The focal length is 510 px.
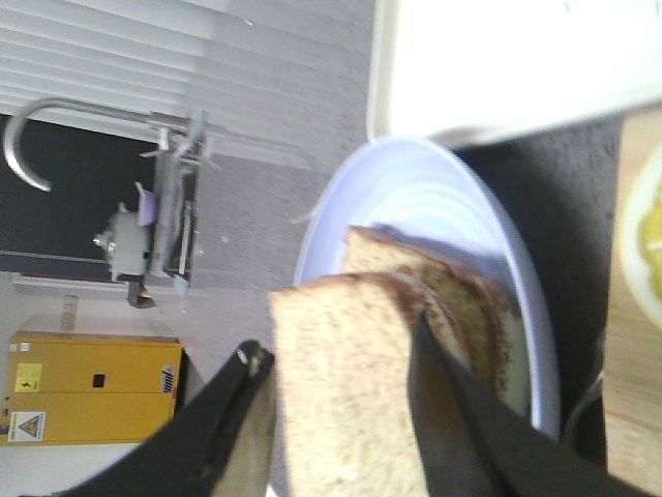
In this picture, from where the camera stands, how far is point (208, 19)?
3.217ft

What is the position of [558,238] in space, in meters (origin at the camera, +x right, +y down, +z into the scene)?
(0.082, 0.001, 0.183)

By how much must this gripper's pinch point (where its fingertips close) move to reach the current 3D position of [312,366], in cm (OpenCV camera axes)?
(-0.9, 2.3, 10.0)

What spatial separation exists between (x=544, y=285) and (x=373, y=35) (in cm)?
21.8

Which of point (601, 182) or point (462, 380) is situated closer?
point (462, 380)

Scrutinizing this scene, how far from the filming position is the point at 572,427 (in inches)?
6.34

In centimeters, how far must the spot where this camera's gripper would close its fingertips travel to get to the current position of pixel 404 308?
6.2

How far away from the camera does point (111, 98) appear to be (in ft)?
4.980

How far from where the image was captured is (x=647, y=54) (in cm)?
15.4

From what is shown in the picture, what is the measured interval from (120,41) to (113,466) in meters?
1.213

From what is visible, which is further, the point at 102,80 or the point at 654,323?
the point at 102,80

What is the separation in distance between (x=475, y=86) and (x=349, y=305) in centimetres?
11.5

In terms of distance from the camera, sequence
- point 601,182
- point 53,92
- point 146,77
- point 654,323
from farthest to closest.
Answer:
point 53,92
point 146,77
point 601,182
point 654,323

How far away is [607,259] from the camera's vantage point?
0.541 ft

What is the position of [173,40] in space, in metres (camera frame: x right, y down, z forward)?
(-0.326, -0.413, 1.085)

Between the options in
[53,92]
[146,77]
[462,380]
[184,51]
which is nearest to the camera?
[462,380]

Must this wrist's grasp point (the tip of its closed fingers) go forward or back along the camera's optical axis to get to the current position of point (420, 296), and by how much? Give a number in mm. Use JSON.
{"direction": "forward", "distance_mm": 64}

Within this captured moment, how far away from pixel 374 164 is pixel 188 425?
0.200 meters

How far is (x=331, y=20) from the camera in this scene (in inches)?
16.01

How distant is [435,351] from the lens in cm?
10.2

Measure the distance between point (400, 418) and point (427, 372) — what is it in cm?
9.1

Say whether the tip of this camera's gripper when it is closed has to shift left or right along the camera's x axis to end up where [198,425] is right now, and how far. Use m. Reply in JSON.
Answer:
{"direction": "left", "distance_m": 0.023}

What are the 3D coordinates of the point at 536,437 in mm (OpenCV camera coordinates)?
(30, 29, 74)

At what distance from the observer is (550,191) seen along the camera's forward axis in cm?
18.8

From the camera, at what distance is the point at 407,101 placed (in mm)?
284

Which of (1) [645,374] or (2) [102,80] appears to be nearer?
(1) [645,374]
